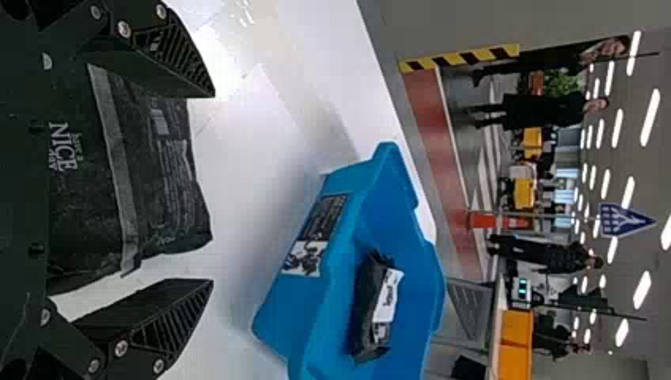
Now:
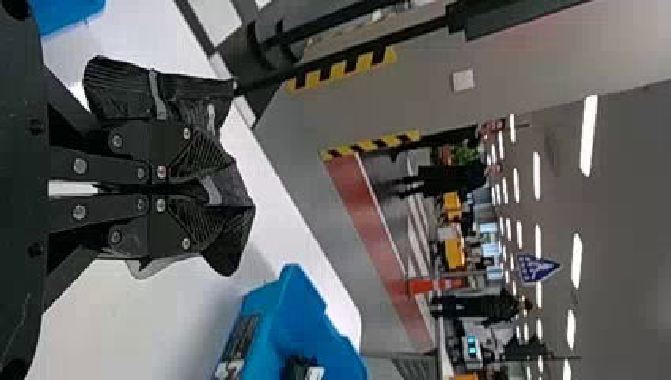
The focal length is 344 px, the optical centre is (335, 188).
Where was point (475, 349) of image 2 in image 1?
[525, 290]
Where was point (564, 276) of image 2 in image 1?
[651, 236]
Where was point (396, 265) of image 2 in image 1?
[460, 195]
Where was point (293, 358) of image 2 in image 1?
[373, 254]
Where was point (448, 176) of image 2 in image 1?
[537, 108]
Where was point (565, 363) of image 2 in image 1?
[623, 321]
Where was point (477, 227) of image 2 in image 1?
[554, 170]
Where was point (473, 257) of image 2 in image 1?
[544, 201]
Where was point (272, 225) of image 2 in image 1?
[362, 103]
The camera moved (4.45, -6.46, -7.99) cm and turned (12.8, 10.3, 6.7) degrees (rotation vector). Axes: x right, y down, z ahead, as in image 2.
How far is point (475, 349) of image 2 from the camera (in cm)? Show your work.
In image 1: (525, 290)
Lens distortion: small
Without the rotation = (525, 290) rotated by (-12.8, -10.3, -6.7) degrees = (478, 348)
Parallax in x = 478 - 475 = 3 px, too small to triangulate
Depth by eye ≈ 715.7 cm
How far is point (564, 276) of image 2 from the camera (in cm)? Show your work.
In image 1: (651, 236)
Lens distortion: small
Without the rotation = (651, 236) rotated by (-12.8, -10.3, -6.7) degrees = (569, 275)
Parallax in x = 569 - 564 = 5 px, too small to triangulate
Depth by eye ≈ 613.4 cm
